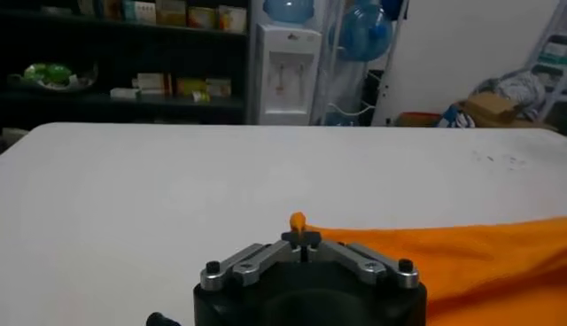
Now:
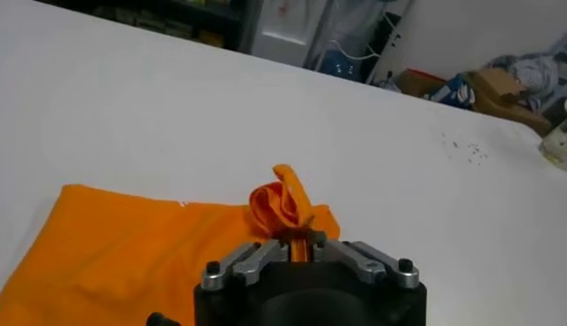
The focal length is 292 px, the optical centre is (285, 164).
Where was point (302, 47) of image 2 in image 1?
[303, 115]
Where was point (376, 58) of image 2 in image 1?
[373, 110]
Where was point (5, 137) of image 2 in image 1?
[105, 235]
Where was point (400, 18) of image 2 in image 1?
[382, 72]
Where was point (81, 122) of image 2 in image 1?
[162, 209]
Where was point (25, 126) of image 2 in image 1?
[118, 222]
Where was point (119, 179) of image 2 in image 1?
[212, 251]
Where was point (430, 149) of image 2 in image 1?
[470, 168]
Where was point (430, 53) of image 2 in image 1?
[418, 94]
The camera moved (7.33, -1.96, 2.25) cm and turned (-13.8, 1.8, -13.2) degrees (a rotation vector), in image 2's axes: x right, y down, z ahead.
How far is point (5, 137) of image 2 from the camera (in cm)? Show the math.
Match in image 1: (105, 235)
Lens distortion: small
With the camera's turn undone = (105, 235) rotated by (13.8, -1.8, 13.2) degrees = (91, 121)
Disparity in x = 91 - 5 = 86 px
Pixels from centre = 91 - 285 = -194 px
Depth = (focal length * move right - pixels from centre * move ahead) / disparity = (292 * 7.33 - (-194) * 2.25) / 86 = (2140.36 - (-436.5)) / 86 = 2576.86 / 86 = 30.0 cm
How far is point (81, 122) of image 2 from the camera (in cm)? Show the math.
Match in image 1: (162, 209)
Lens distortion: small
With the camera's turn undone = (162, 209) rotated by (13.8, -1.8, 13.2) degrees = (152, 108)
Disparity in x = 152 - 81 = 71 px
Pixels from centre = 152 - 285 = -133 px
Depth = (focal length * move right - pixels from centre * move ahead) / disparity = (292 * 7.33 - (-133) * 2.25) / 71 = (2140.36 - (-299.25)) / 71 = 2439.61 / 71 = 34.4 cm
